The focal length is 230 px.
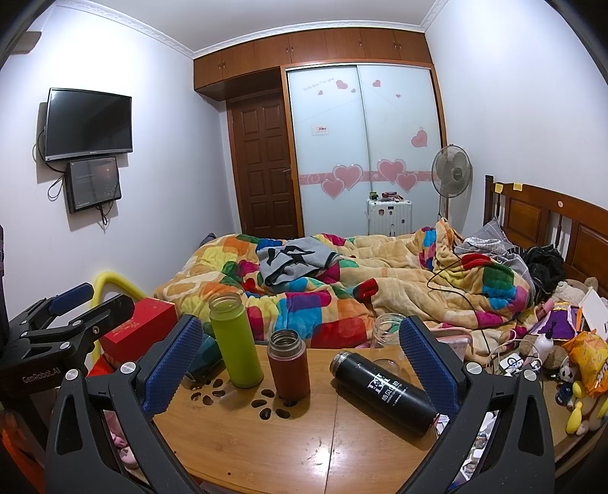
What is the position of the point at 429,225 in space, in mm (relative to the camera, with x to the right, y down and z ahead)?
(1342, -275, 2135)

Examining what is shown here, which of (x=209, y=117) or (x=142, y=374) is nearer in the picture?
(x=142, y=374)

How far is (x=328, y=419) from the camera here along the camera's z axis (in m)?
0.30

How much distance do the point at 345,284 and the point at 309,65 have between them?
214.2 centimetres

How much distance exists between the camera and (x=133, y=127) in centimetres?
125.7

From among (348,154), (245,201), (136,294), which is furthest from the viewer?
(245,201)

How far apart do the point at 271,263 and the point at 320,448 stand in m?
0.80

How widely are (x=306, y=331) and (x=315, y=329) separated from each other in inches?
1.06

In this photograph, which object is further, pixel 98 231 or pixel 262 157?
pixel 262 157

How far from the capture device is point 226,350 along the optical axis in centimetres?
35.5

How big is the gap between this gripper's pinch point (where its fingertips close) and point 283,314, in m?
0.58

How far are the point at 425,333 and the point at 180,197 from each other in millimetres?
2259

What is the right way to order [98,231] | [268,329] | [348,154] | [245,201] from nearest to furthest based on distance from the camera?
1. [268,329]
2. [98,231]
3. [348,154]
4. [245,201]

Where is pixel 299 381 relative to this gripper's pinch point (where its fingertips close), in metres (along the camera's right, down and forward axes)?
(0.000, 0.171, 0.207)

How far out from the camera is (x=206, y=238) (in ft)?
6.87

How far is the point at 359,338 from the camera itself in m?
0.63

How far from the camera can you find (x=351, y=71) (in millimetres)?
1759

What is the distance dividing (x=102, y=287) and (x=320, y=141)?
7.129ft

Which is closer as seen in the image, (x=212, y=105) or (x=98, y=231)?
(x=98, y=231)

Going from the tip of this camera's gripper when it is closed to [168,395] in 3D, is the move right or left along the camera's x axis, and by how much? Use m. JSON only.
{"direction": "left", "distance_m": 0.054}

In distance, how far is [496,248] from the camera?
2.154 ft

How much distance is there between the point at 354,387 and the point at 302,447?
12.8 centimetres

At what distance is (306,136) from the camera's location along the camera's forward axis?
2.10 meters

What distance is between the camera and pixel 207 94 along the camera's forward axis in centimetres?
221.3

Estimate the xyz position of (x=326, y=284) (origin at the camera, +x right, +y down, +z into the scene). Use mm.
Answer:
(100, 115, 823)

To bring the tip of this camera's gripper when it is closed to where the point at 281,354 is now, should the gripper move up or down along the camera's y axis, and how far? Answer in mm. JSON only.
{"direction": "down", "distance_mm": 114}

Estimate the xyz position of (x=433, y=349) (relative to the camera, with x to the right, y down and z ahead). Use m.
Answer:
(0.058, 0.042, 0.083)
